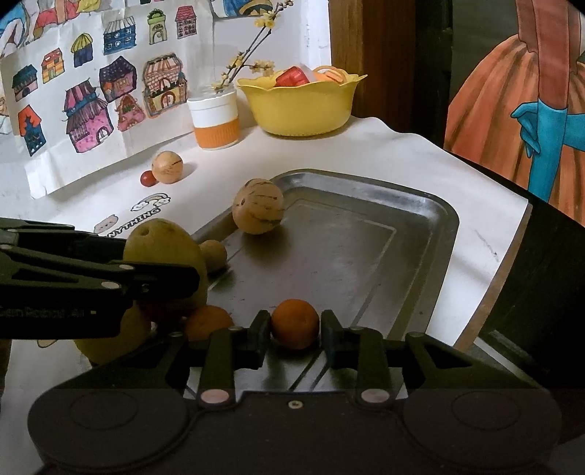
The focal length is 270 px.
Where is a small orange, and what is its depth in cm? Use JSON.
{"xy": [293, 320], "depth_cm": 13.5}
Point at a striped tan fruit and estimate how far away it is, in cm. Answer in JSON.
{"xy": [259, 205], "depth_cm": 22.2}
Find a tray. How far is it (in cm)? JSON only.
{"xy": [364, 249], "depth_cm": 22.0}
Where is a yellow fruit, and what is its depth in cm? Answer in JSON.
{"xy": [135, 325], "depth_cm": 14.1}
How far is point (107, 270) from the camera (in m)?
0.092
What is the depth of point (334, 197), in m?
0.283
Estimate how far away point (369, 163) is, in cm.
34.9
